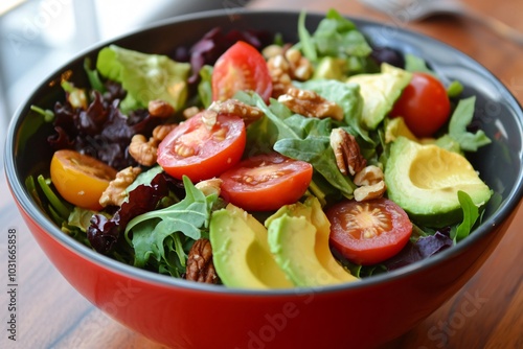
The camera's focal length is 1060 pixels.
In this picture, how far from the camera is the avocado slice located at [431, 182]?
Approximately 477 mm.
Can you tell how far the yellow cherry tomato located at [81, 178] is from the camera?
Estimated at 471 mm.
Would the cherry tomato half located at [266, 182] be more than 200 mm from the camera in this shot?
yes
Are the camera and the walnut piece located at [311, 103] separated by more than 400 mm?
yes
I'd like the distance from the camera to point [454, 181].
Maybe 475 mm.
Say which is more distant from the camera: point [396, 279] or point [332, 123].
Point [332, 123], by depth.
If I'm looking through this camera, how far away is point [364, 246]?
432 mm, roughly.
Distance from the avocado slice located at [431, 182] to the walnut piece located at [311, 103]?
I get 67 mm.
